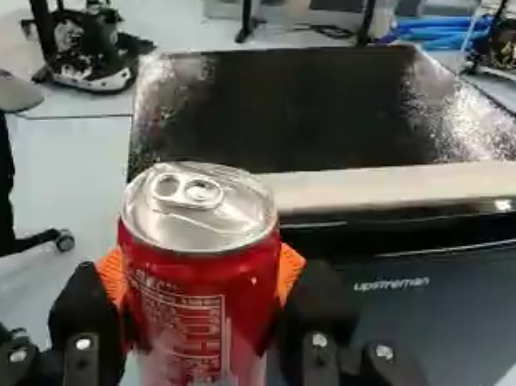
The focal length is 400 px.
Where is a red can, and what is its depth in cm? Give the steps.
Position in the image: (195, 330)
Endpoints: (129, 306), (275, 306)
Size in the image = 275 - 129 = 146 px
True size ≈ 5.0 cm
Depth = focal length × true size / size in the image = 400 × 5.0 / 146 = 13.7 cm
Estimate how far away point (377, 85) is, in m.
0.544
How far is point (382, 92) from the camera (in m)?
0.528
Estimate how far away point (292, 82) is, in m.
0.552
